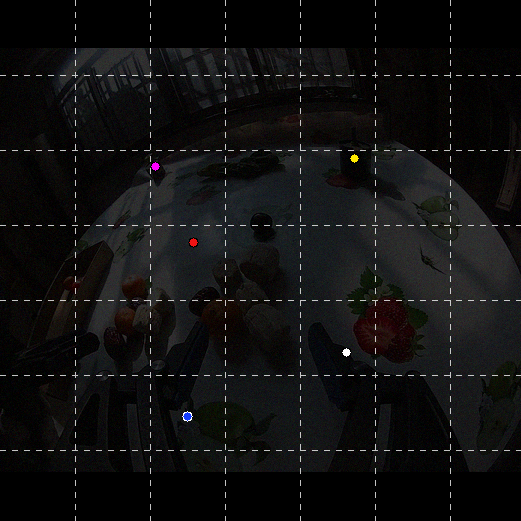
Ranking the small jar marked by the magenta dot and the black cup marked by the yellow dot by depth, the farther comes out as the small jar.
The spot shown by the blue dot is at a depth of 126 mm.
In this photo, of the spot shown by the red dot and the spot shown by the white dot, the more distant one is the spot shown by the red dot.
